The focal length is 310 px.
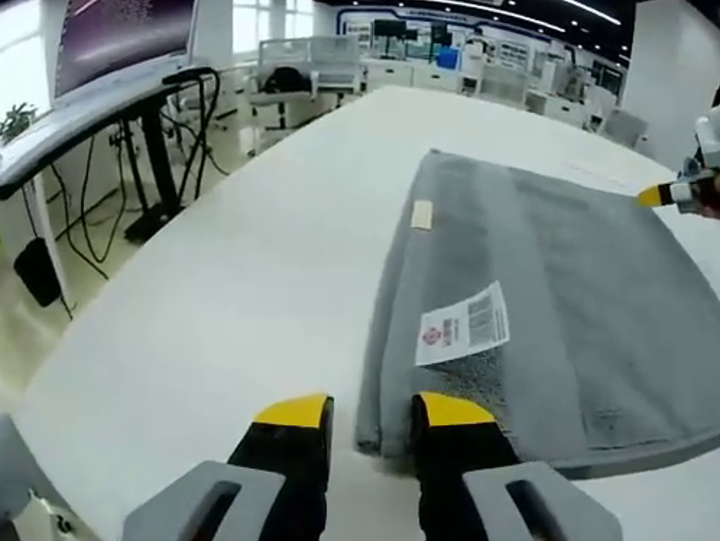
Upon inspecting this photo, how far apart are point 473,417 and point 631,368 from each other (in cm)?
13.3

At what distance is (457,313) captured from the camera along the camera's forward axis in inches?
6.23

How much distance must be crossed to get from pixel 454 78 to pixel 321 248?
2.662m

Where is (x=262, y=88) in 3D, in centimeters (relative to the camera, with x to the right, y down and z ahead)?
(-83.5, -146.4, 211.2)

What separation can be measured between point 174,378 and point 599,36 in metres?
7.152

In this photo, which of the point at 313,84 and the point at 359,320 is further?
the point at 313,84

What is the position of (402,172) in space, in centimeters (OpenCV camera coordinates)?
(4.4, -10.4, 31.4)

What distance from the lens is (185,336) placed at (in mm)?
148

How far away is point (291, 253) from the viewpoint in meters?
0.205

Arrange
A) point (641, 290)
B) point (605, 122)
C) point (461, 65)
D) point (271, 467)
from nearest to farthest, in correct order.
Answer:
point (271, 467), point (641, 290), point (605, 122), point (461, 65)

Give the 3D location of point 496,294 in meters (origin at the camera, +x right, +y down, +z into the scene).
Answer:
(0.077, 0.014, 0.161)

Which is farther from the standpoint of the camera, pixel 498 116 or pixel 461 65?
pixel 461 65

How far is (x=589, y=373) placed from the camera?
126 mm

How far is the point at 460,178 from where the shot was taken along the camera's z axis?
0.993 ft

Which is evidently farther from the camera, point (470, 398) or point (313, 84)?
point (313, 84)

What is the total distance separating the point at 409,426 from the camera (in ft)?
0.362

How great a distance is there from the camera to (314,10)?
473.8 cm

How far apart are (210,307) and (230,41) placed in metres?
4.684

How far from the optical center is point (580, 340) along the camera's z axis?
0.473 ft

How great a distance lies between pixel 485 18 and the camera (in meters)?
4.401

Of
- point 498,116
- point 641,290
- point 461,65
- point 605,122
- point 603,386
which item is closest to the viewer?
point 603,386

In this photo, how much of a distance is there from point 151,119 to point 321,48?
8.234 ft

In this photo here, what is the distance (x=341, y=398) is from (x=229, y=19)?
482.8 cm
